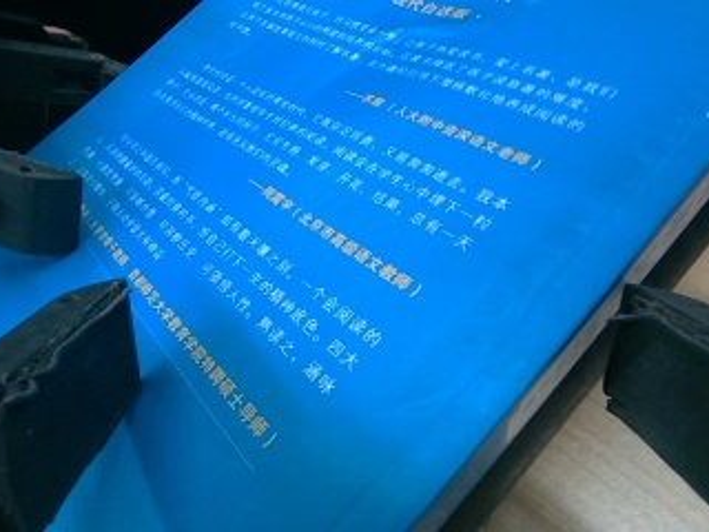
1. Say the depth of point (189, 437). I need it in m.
0.075 m
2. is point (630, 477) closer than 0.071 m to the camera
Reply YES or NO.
NO
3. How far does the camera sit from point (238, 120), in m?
0.136 m
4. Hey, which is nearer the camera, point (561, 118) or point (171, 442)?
Point (171, 442)
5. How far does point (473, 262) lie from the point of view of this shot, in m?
0.091 m
